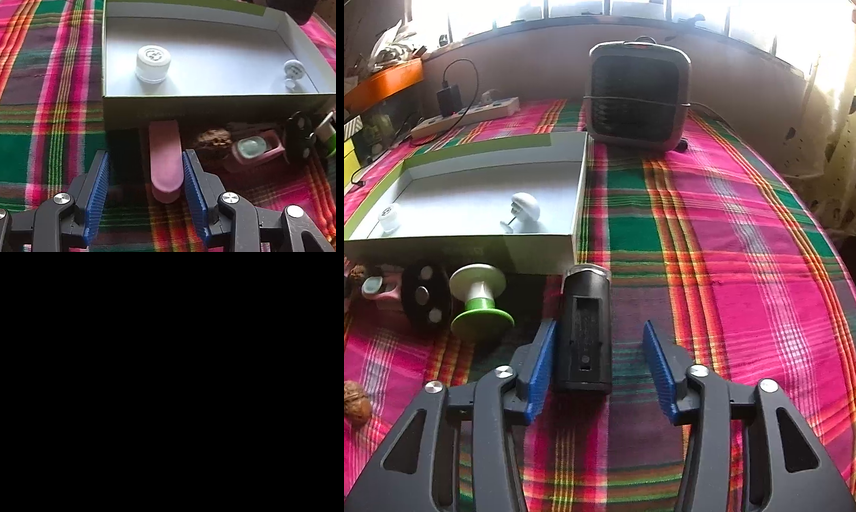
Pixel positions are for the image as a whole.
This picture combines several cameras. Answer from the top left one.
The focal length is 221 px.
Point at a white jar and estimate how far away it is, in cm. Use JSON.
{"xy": [153, 64], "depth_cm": 16.5}
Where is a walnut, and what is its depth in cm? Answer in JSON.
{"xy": [212, 141], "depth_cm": 12.2}
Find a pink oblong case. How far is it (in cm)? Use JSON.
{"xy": [165, 164], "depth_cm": 11.9}
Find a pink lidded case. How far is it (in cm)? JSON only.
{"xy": [254, 148], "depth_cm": 12.6}
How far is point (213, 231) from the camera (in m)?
0.07
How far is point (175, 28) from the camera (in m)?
0.23
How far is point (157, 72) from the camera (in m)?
0.17
